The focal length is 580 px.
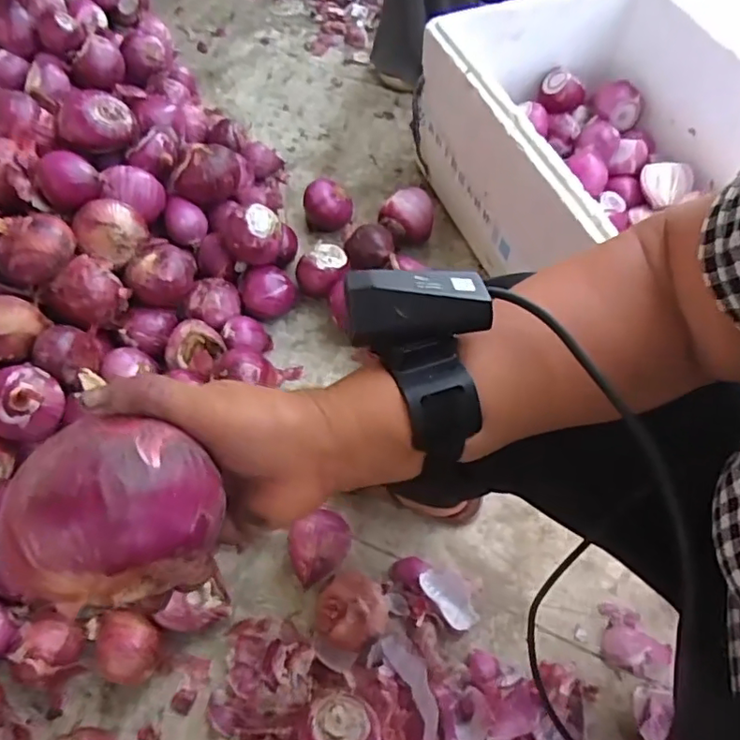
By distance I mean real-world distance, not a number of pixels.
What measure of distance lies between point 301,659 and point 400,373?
21.13 inches

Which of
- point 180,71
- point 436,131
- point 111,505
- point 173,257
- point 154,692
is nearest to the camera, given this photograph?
point 111,505

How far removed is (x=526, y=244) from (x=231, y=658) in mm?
673

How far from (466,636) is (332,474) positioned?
0.529m

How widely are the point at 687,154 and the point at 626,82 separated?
16.7 centimetres

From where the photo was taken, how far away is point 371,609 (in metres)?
0.667

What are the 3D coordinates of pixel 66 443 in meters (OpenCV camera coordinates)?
(-0.115, 0.028, 0.219)

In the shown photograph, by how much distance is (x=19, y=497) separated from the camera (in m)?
0.206

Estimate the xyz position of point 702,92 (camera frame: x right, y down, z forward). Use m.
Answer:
(0.529, -0.442, 0.925)

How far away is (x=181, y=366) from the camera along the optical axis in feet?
2.728

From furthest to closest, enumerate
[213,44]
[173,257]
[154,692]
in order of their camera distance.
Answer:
[213,44], [173,257], [154,692]

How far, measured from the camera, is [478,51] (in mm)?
986

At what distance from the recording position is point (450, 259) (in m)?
1.036

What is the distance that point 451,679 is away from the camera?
2.214ft

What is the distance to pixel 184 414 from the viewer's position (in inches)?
9.81

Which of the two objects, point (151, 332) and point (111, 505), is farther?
point (151, 332)

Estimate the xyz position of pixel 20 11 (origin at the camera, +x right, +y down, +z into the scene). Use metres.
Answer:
(-0.549, -0.562, 0.910)

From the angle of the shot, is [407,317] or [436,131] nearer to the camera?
[407,317]

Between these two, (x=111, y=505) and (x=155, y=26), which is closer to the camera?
(x=111, y=505)

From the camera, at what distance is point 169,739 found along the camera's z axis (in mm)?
646

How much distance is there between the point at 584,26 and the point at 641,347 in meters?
0.881

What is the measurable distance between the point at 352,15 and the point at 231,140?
1.647ft

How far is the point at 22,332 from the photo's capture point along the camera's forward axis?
744 millimetres
